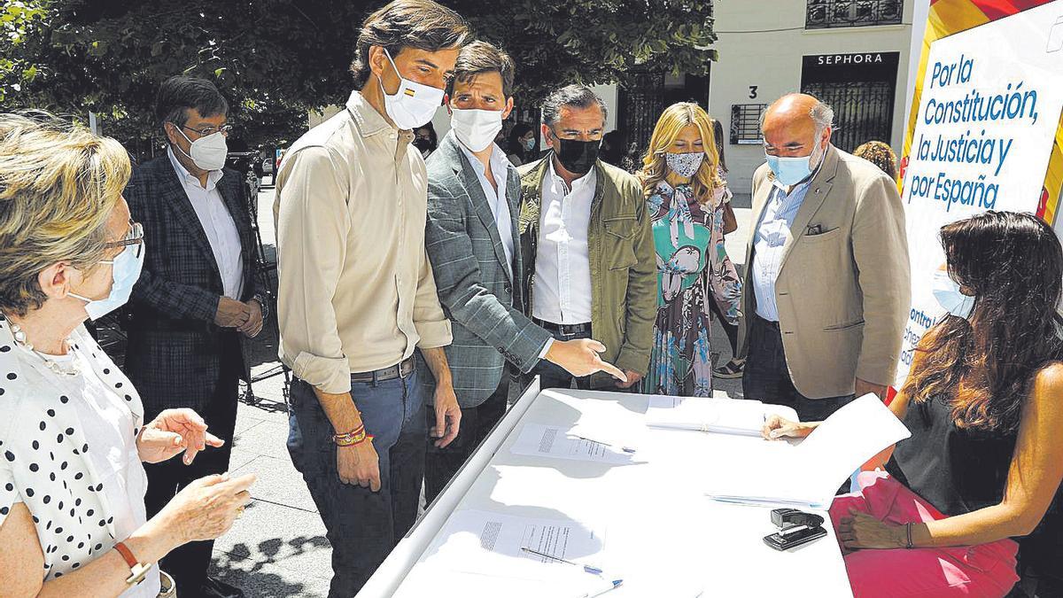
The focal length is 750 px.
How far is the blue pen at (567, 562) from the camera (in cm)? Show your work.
Edge pixels: (520, 549), (603, 573)
Actual size across the line of sight ≈ 17.2 cm
Size in pixels = sqrt((603 - 520)^2 + (573 - 549)^2) = 86 px
Distance from the camera = focal length * actual size / size in pixels = 750 * 17.2 / 86 = 150.0 cm
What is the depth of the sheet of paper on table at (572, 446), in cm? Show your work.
Edge pixels: (511, 445), (634, 457)
Actual size across the line of sight ≈ 35.4 cm
Size in pixels = sqrt((634 - 511)^2 + (457 - 445)^2) = 124 px
Distance from the camera = focal length * actual size / size in pixels = 750 * 35.4 / 124 = 214.1 cm
